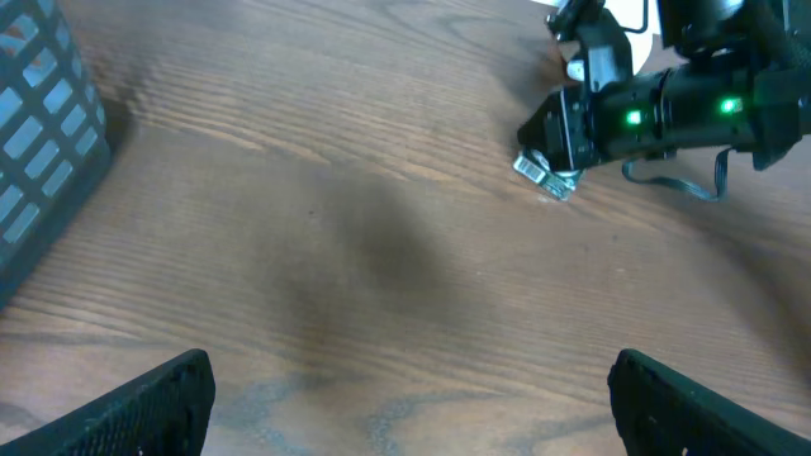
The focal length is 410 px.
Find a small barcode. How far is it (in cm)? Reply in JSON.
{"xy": [525, 166], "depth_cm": 42.1}
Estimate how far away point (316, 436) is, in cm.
28.3
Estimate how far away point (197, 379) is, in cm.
9.2
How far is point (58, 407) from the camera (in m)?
0.263
